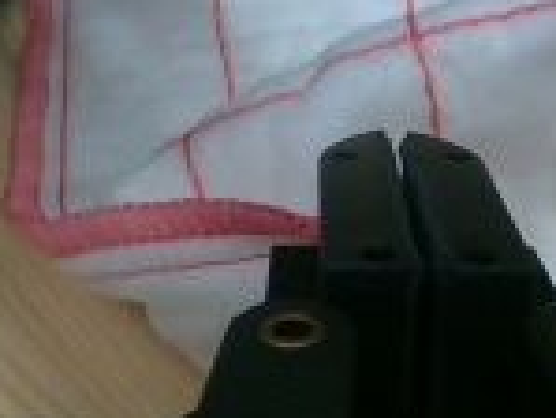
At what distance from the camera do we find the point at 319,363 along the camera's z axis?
0.224ft

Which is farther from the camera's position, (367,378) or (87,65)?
(87,65)

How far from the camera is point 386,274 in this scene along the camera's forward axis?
0.077 metres

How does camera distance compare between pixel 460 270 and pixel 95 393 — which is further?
pixel 95 393

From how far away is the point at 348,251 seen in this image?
0.080m

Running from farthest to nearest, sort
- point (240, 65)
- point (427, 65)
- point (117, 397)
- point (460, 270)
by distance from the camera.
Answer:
point (240, 65), point (117, 397), point (427, 65), point (460, 270)

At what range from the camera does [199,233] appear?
0.138m

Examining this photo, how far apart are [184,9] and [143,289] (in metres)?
0.080

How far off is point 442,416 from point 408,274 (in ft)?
0.049

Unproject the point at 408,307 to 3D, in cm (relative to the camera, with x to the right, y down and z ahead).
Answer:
(1.3, 0.9, 7.8)

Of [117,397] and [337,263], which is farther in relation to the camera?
[117,397]

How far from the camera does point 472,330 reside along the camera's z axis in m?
0.078

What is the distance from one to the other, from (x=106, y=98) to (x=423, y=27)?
8.5 cm

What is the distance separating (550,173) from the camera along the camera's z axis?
157 mm

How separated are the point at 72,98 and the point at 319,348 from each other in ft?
0.436

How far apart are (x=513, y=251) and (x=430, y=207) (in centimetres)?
1.2

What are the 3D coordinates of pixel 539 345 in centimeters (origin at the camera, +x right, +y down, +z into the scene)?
(2.3, 1.2, 7.0)

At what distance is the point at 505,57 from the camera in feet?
0.428

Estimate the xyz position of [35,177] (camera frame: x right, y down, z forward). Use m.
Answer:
(-0.052, -0.007, 0.177)

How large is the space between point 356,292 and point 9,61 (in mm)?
145

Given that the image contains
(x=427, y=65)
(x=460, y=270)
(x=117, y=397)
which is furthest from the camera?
(x=117, y=397)

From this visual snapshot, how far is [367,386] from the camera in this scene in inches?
3.14

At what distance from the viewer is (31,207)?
0.172m
